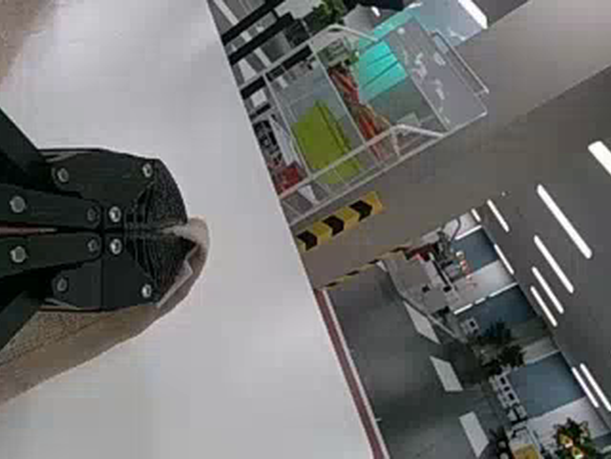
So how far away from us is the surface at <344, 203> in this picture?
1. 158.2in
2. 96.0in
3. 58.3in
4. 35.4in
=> 2
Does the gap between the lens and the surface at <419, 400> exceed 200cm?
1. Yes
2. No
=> 1
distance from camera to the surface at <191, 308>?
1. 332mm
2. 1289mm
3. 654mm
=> 1
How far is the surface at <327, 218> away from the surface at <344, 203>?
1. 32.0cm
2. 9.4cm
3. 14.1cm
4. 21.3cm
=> 3
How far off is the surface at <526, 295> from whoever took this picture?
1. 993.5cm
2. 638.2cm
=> 1
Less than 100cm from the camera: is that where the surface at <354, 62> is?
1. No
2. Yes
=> 1
